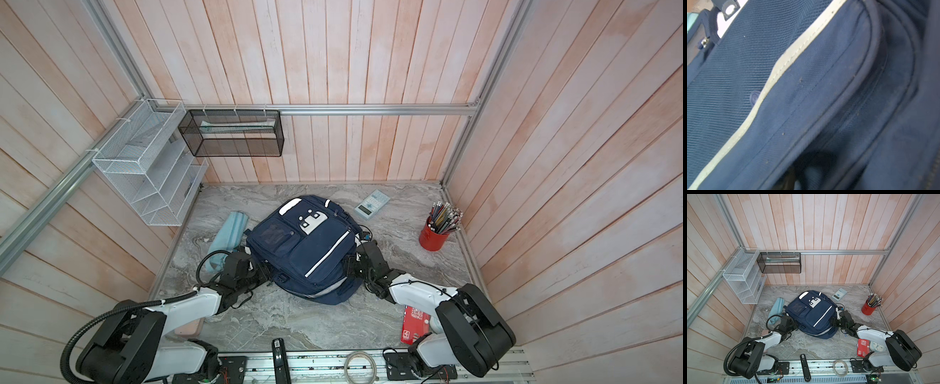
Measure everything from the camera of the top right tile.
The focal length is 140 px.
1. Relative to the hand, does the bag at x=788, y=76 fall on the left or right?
Left.
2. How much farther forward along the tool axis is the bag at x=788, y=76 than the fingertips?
About 2.7 centimeters.
